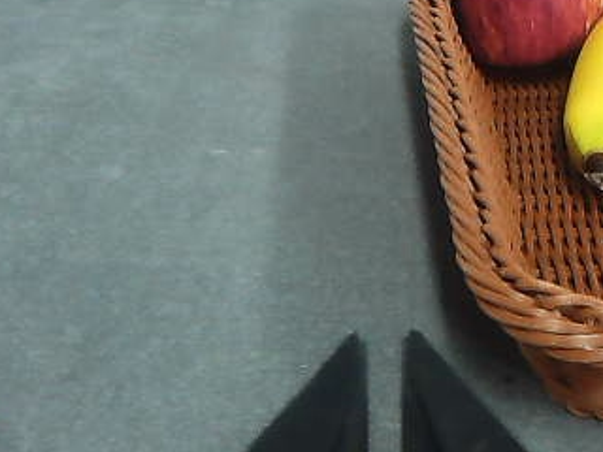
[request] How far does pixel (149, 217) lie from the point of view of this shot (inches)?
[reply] About 13.1in
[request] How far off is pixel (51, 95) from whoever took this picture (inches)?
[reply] About 15.9in
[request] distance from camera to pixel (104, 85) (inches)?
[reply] About 16.2in
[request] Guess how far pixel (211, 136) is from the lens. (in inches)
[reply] About 14.8in
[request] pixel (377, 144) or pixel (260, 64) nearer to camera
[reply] Pixel (377, 144)
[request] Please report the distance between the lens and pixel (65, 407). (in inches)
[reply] About 10.4in
